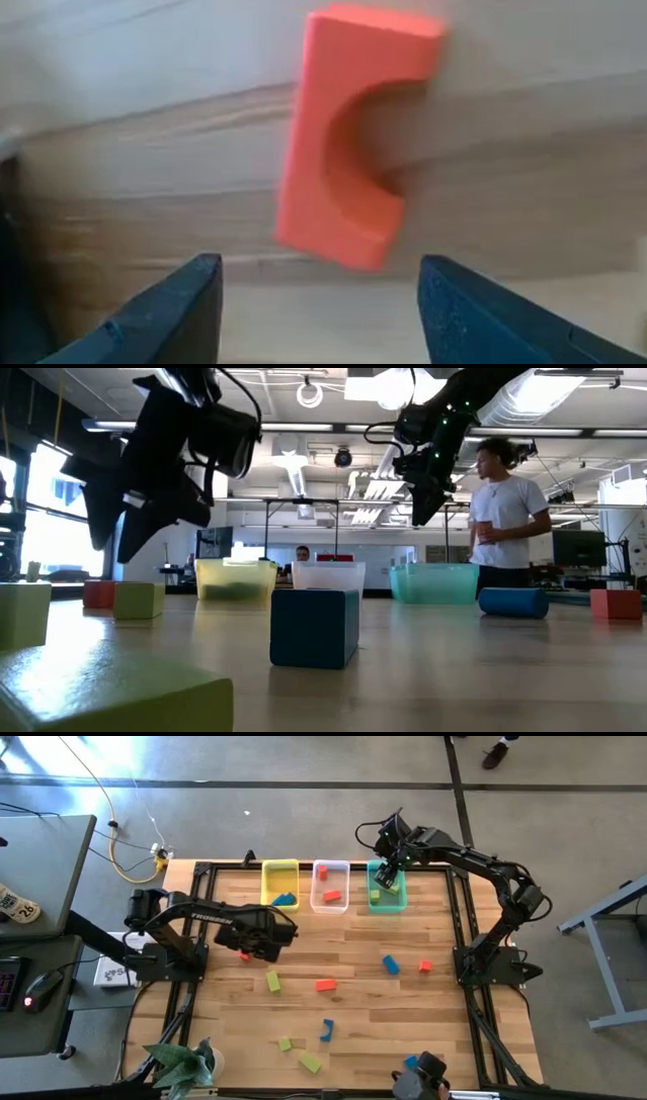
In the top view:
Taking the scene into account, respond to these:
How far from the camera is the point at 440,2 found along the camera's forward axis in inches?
5.65

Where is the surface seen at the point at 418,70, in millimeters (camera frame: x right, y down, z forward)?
(22, -26, 130)

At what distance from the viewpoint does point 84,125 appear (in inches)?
7.50

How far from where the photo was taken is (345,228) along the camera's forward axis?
14.8 centimetres

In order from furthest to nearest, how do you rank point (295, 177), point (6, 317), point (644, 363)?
1. point (6, 317)
2. point (295, 177)
3. point (644, 363)

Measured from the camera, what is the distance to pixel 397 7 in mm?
147

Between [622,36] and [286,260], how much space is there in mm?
115

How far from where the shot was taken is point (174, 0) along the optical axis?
0.164 m

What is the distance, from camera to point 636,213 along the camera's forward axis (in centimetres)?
15.0

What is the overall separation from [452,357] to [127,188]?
0.464 feet

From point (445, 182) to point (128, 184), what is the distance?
11.0 cm

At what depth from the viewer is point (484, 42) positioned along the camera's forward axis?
0.144m

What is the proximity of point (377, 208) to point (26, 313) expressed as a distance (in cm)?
14.2

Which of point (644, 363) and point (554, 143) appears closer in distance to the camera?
point (644, 363)

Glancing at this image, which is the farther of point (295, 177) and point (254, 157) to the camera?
point (254, 157)

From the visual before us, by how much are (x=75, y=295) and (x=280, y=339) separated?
3.63 inches

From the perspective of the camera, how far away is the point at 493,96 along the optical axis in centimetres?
14.9

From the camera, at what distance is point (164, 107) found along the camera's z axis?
0.586ft

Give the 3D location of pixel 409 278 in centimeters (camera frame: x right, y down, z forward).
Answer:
(2.7, 3.0, 17.6)

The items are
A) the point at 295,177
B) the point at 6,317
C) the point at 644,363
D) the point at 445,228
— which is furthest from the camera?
the point at 6,317

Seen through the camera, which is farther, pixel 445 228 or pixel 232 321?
pixel 232 321

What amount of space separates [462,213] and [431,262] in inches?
2.46

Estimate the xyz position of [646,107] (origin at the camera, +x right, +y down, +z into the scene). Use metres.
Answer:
(0.078, -0.018, 0.140)
